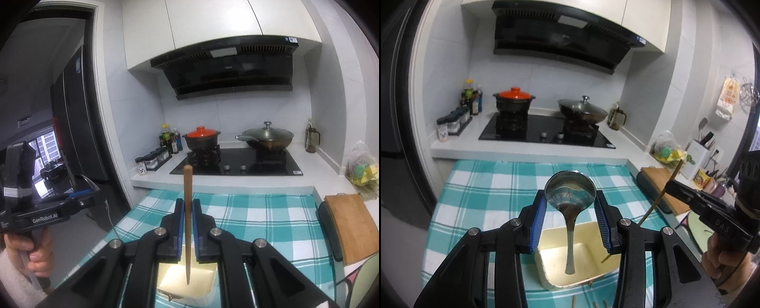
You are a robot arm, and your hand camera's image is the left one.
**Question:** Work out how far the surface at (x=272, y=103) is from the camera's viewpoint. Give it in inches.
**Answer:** 34.6 inches

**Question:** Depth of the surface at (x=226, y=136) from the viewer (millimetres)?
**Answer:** 1138 millimetres

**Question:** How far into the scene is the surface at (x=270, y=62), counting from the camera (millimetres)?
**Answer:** 621 millimetres

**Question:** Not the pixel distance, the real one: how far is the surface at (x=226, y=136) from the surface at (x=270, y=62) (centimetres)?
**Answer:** 68.6 centimetres

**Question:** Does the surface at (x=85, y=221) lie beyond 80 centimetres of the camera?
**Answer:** yep

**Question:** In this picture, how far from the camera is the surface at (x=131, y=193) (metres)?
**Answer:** 0.895 metres

